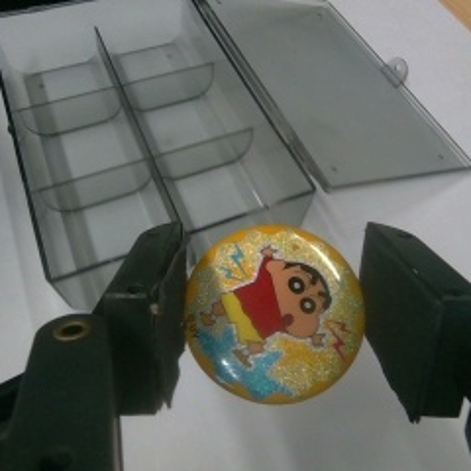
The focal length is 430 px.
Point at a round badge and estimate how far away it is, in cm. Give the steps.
Location: (273, 293)
Opposite edges: (275, 226), (275, 403)
Apparent size = 403 - 226 = 177 px
Actual size ≈ 3.6 cm
Distance from the camera = focal length · actual size / apparent size = 430 · 3.6 / 177 = 8.7 cm
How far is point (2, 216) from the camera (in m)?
0.23
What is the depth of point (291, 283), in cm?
8.9
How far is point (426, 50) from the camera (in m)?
0.33
